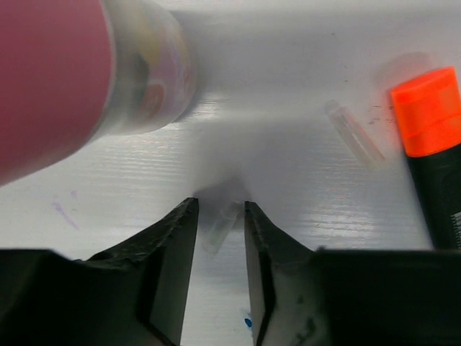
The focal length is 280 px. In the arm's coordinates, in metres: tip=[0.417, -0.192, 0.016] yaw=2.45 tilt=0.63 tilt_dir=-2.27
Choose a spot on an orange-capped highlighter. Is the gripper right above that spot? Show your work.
Orange-capped highlighter: at (426, 101)
Spot straight below the gripper: (219, 205)
Offset right in the picture ≈ 0.090 m
Offset up in the picture ≈ 0.054 m
Picture right, in the arm's axes = (cos(yaw), sin(yaw)) = (cos(2.45), sin(2.45)) = (-0.770, 0.638)
Picture up, in the arm's axes = (-sin(yaw), cos(yaw)) = (-0.638, -0.770)
Move = offset right × picture right + offset up × picture up = 0.090 × (-0.770, 0.638) + 0.054 × (-0.638, -0.770) = (-0.104, 0.016) m
Target = tip + move = (0.417, -0.192) + (-0.104, 0.016) = (0.313, -0.176) m
Length of the move = √((-0.104)² + 0.016²) = 0.105 m
Lined up (within 0.02 m)? 0.105 ≥ 0.02, so no
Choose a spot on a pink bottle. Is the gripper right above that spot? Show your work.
Pink bottle: at (120, 90)
Spot straight below the gripper: (219, 205)
Offset right in the picture ≈ -0.015 m
Offset up in the picture ≈ 0.055 m
Picture right, in the arm's axes = (cos(yaw), sin(yaw)) = (cos(2.45), sin(2.45)) = (-0.770, 0.638)
Picture up, in the arm's axes = (-sin(yaw), cos(yaw)) = (-0.638, -0.770)
Move = offset right × picture right + offset up × picture up = -0.015 × (-0.770, 0.638) + 0.055 × (-0.638, -0.770) = (-0.024, -0.052) m
Target = tip + move = (0.417, -0.192) + (-0.024, -0.052) = (0.393, -0.244) m
Length of the move = √((-0.024)² + (-0.052)²) = 0.057 m
Lined up (within 0.02 m)? 0.057 ≥ 0.02, so no
